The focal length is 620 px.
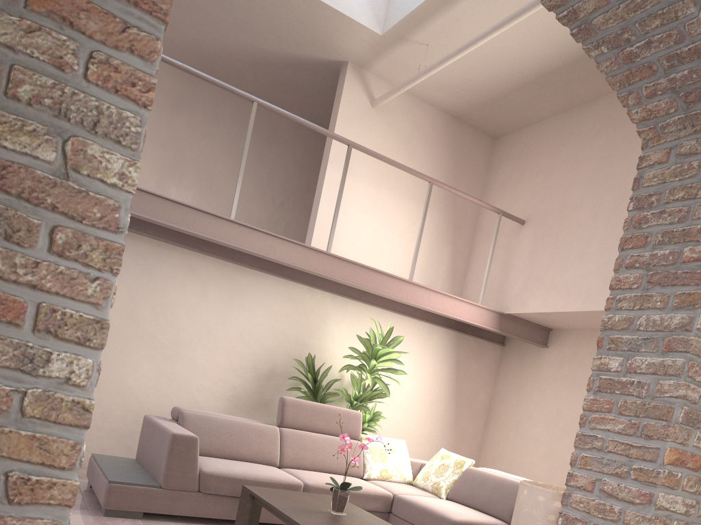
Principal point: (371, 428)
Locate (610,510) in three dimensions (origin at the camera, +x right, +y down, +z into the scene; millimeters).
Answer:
(863, 298, 2243)

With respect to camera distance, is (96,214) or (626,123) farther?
(626,123)

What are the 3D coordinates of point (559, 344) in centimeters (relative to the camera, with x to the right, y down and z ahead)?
(201, -89, 661)

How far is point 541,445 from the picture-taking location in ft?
21.7

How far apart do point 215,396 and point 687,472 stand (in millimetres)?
4420

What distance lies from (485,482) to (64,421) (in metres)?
4.07

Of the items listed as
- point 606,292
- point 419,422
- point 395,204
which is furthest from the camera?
point 419,422

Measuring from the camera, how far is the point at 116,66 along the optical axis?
1.13 meters

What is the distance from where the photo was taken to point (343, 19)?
212 inches

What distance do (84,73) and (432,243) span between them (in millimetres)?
5986

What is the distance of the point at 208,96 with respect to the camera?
7077 mm

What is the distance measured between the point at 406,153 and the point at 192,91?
2607mm

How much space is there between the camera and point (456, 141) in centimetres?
678

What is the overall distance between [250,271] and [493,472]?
2.87m

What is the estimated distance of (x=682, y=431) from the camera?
6.94ft

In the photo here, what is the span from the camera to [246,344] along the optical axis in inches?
230

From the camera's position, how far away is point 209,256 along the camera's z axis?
18.2ft

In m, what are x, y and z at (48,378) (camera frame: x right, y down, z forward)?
(-0.60, -0.09, 1.15)

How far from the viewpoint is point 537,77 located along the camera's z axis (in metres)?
5.65

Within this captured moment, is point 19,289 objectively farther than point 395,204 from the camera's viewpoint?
No

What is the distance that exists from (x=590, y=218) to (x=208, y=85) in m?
4.56

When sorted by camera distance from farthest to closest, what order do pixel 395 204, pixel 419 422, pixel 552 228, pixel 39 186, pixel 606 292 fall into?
pixel 419 422 → pixel 395 204 → pixel 552 228 → pixel 606 292 → pixel 39 186
